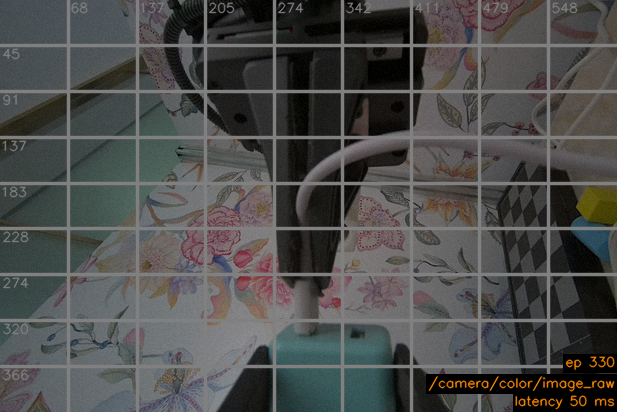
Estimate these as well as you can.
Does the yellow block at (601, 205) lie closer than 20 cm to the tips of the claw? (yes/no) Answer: no
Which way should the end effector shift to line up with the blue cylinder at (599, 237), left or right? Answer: right
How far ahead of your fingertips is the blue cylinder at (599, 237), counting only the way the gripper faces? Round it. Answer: 20 cm
